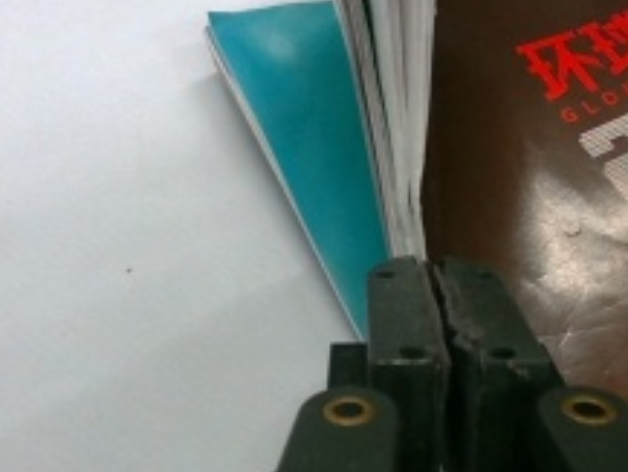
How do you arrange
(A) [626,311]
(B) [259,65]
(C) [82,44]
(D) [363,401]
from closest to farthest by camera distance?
(D) [363,401] < (A) [626,311] < (B) [259,65] < (C) [82,44]

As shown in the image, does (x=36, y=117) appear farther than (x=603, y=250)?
Yes

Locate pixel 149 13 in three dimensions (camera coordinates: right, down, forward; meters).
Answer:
(-0.041, -0.056, 0.166)

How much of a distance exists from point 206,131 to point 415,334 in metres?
0.087

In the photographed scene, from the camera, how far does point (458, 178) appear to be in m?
0.124

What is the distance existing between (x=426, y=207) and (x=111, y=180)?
0.070m

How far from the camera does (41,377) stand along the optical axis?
0.120m

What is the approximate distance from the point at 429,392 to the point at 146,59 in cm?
11.9

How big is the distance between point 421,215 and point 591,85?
0.209 feet

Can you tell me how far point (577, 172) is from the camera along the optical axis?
5.07 inches

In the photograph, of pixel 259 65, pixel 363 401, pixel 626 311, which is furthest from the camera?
pixel 259 65

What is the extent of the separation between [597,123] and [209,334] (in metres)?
0.096

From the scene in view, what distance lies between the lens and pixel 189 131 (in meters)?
0.148

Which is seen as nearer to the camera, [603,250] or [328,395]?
[328,395]

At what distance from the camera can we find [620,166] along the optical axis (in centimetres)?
13.0

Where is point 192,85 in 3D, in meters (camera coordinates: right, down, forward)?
(-0.028, -0.036, 0.155)

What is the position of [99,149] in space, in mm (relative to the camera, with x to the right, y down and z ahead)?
(-47, -19, 146)

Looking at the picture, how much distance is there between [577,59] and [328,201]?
76mm

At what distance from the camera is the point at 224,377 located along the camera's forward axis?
0.120m

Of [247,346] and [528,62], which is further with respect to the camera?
[528,62]

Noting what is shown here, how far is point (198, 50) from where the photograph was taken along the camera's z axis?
160 mm

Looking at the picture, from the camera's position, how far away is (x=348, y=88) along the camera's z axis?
5.37 inches

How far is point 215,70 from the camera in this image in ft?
0.516
